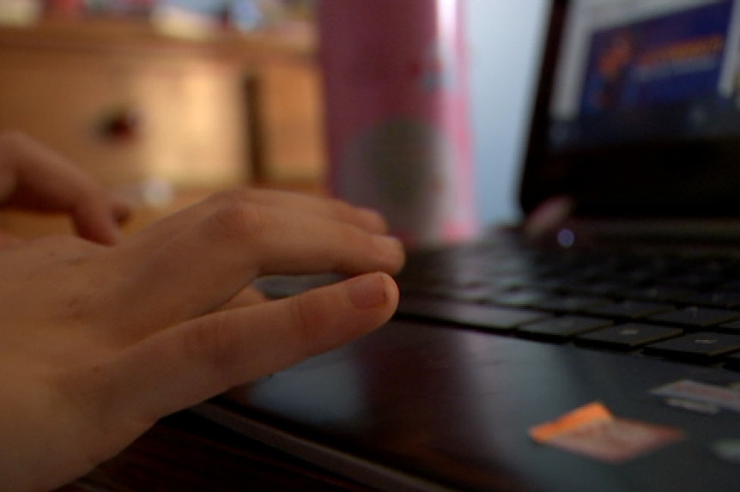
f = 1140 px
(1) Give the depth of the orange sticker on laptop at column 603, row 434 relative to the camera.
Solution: 26.3 centimeters.
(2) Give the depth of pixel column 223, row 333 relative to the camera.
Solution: 30.5 centimeters.
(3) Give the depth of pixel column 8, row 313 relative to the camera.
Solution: 33.1 centimeters.
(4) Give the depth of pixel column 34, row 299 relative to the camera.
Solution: 34.0 centimeters.
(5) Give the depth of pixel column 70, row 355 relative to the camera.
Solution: 31.2 centimeters.
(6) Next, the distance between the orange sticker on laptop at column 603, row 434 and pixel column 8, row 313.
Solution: 17.5 centimeters.
